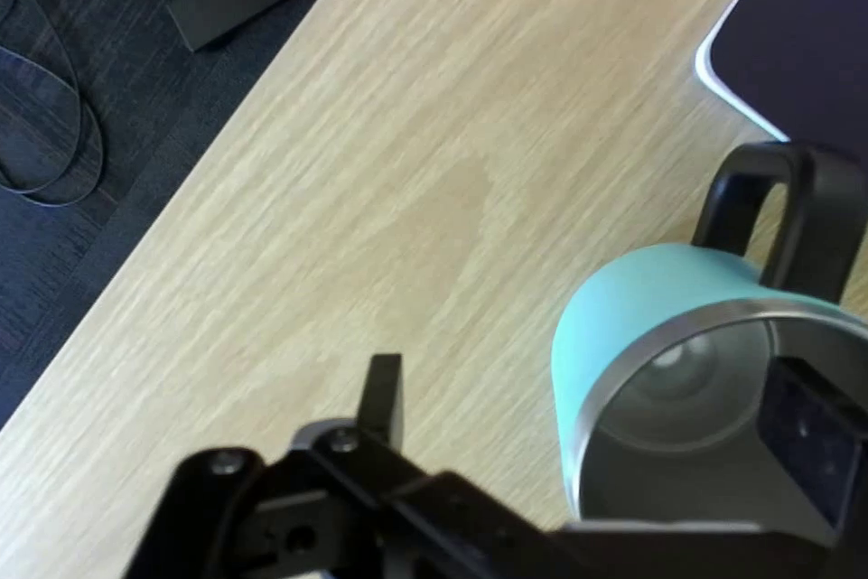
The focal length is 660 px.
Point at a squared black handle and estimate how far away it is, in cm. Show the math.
Pixel: (825, 212)
Edge pixels: (762, 285), (809, 143)
Apparent span = sqrt((809 - 762)^2 + (285 - 143)^2) = 150 px
True span ≈ 3.8 cm
Depth = focal length * true span / apparent span = 660 * 3.8 / 150 = 16.7 cm
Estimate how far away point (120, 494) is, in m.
0.313
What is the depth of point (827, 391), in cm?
13.8
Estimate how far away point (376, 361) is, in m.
0.147
